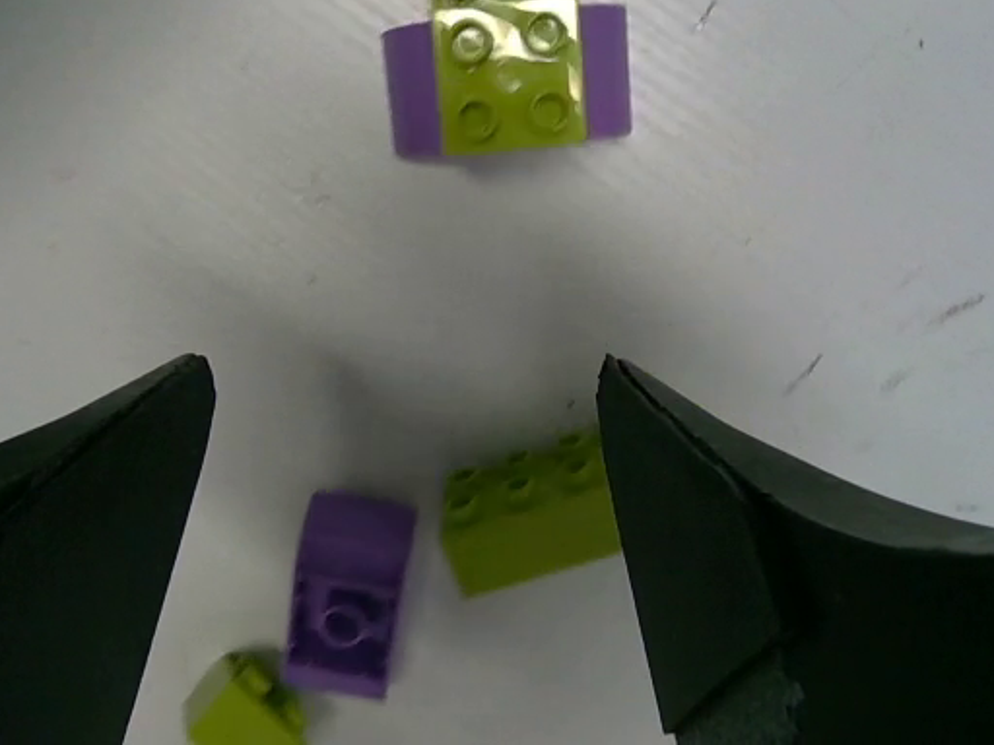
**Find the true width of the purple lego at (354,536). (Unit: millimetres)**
Approx. 30 mm

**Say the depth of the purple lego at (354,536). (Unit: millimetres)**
Approx. 216 mm

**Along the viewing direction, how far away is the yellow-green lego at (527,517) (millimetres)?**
Approx. 195 mm

